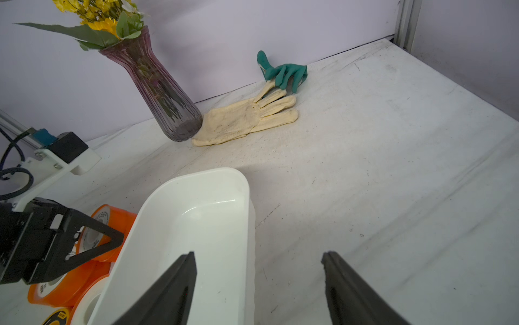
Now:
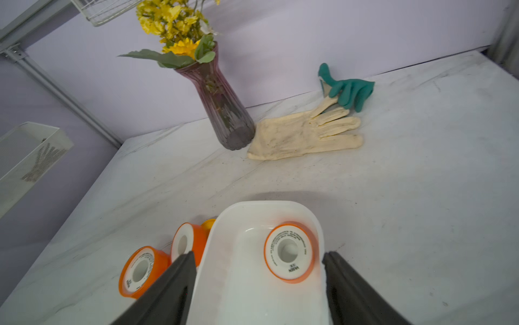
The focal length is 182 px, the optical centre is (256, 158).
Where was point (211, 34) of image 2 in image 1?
[136, 14]
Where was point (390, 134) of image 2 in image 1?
[320, 107]
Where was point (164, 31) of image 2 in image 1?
[81, 8]
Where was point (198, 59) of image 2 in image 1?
[122, 37]
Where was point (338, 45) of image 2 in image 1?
[272, 35]
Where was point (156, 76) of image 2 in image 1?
[92, 72]
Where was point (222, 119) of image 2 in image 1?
[164, 107]
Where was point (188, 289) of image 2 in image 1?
on the gripper
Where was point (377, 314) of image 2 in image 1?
on the gripper
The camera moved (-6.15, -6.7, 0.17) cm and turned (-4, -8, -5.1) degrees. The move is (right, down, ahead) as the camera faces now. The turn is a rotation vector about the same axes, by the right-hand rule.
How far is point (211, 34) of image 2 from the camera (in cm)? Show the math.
Same point in image 1: (136, 14)
Lens distortion: small, but non-square pixels can throw off triangulation
Estimated depth: about 31.8 cm
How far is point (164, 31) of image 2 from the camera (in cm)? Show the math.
Same point in image 1: (81, 8)
Lens distortion: small, but non-square pixels can throw off triangulation
Estimated depth: about 30.5 cm
